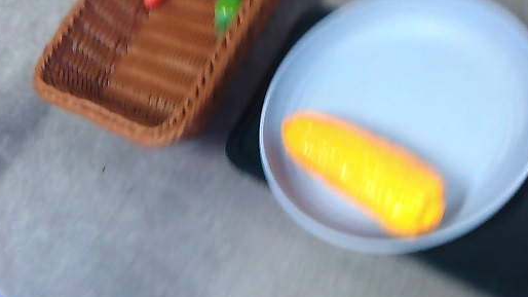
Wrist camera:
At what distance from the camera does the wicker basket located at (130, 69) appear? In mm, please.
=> 476mm
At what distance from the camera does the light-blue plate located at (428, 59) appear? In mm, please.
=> 363mm
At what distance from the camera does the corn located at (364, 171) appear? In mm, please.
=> 304mm
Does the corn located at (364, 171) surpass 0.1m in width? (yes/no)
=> no
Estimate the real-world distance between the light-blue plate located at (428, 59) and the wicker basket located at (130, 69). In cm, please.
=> 29.1cm
